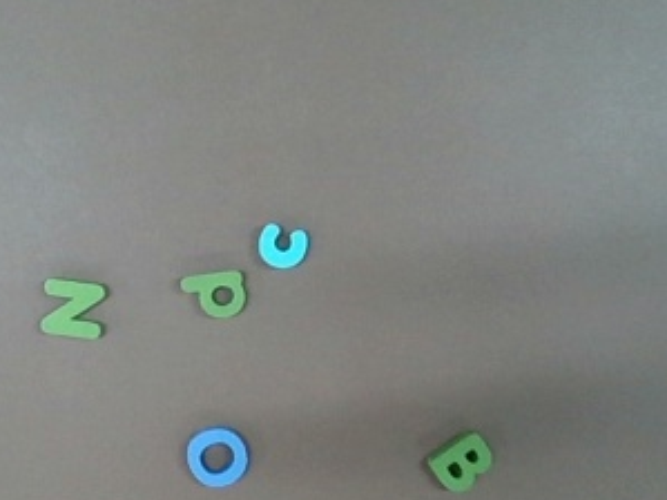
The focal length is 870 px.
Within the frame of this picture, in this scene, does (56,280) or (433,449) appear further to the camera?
(433,449)

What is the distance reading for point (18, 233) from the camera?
0.447 meters

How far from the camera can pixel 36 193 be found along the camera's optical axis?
17.63 inches

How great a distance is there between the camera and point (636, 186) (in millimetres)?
493

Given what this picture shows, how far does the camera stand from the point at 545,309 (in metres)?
0.488

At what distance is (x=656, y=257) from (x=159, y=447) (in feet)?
0.946

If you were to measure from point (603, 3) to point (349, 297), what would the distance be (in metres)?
0.199

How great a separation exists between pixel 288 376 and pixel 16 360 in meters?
0.149

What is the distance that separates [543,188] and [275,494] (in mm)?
219

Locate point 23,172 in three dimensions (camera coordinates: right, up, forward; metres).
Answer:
(-0.163, 0.041, 0.447)

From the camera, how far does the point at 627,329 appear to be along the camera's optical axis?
0.495m

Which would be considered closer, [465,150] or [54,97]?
[54,97]

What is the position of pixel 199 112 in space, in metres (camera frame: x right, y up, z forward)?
(-0.071, 0.071, 0.459)

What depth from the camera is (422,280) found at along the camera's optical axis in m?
0.478

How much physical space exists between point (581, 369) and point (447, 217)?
0.112 metres

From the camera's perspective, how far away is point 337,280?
0.472 m

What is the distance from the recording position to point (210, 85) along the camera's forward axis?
46.0 cm

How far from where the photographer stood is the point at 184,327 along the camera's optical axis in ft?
1.511

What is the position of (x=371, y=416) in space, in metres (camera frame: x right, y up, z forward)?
(0.020, -0.092, 0.476)

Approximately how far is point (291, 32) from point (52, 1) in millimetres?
124
